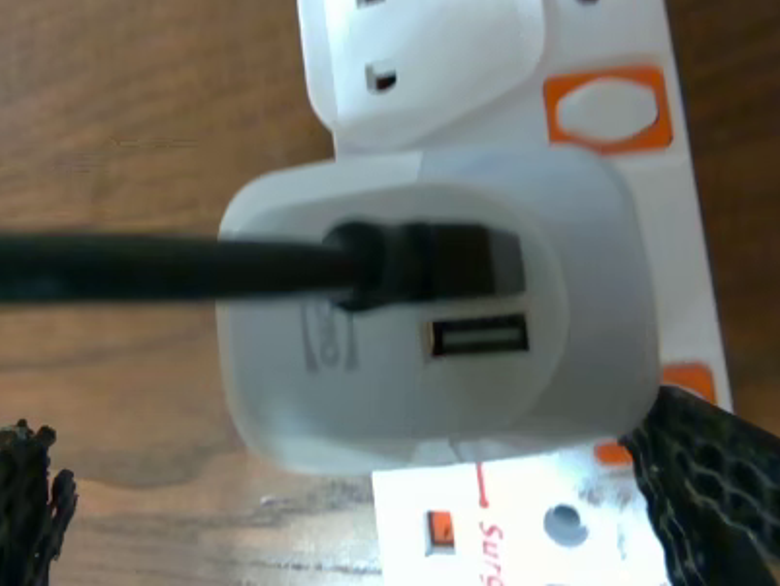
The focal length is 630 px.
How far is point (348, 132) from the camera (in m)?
0.128
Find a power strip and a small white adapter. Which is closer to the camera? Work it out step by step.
Power strip: pixel (484, 12), depth ≈ 12.0 cm
Small white adapter: pixel (431, 383), depth ≈ 9.1 cm
Compare the depths: 9.1 < 12.0
Answer: small white adapter
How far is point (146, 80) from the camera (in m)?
0.188
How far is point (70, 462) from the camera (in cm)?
19.2
